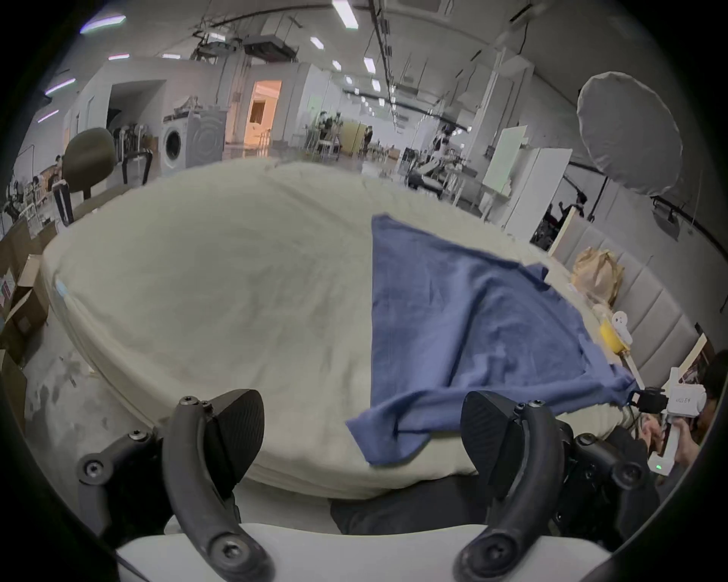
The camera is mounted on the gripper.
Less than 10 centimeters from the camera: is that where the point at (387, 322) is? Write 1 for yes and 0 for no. 0
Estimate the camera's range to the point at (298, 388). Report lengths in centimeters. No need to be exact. 16
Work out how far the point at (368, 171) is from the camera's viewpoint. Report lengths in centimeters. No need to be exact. 481
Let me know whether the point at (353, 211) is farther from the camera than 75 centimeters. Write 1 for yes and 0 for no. 0
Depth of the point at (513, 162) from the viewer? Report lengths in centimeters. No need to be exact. 277
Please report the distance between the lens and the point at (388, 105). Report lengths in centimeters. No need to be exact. 526
